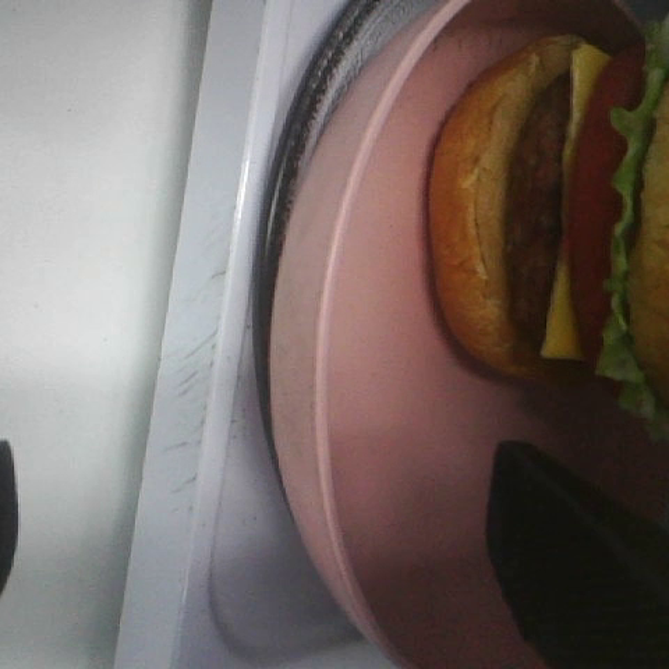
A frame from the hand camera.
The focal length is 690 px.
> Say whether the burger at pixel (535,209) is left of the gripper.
no
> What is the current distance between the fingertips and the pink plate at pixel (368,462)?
roughly 8.7 centimetres
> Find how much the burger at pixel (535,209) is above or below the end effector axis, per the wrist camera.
up by 3.1 centimetres
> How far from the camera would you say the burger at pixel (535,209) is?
roughly 18.4 centimetres
